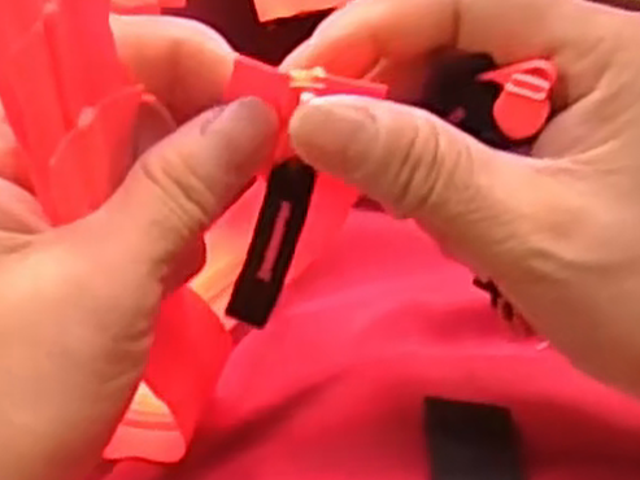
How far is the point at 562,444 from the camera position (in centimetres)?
27.9

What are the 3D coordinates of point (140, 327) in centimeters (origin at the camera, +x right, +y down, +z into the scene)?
(-3.8, 1.9, 21.2)

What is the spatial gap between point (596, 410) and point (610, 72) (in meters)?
0.11

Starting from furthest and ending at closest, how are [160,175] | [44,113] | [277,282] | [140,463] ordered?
1. [140,463]
2. [277,282]
3. [160,175]
4. [44,113]

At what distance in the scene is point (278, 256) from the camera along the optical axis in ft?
0.81

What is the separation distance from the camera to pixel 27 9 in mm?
185

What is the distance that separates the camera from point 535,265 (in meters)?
0.21

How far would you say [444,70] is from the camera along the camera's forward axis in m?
0.23

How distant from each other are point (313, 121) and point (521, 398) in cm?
12.0

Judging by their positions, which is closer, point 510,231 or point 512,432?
point 510,231

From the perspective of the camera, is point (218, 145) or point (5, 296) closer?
point (5, 296)

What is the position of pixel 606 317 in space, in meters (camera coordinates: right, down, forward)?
(0.061, 0.016, 0.216)

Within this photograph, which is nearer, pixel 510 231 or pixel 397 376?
pixel 510 231

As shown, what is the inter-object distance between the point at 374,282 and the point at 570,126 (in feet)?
0.50

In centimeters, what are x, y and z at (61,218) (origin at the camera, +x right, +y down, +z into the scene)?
(-5.6, -0.5, 21.4)

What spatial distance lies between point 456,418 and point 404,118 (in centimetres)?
9.9

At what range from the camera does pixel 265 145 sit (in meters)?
0.23

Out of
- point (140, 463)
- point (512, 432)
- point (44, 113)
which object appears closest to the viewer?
point (44, 113)

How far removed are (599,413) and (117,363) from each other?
5.78 inches

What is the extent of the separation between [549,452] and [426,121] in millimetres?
109

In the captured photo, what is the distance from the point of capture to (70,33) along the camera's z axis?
0.20 metres

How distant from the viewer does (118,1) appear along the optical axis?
0.33m

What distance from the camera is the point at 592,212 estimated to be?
0.700 feet
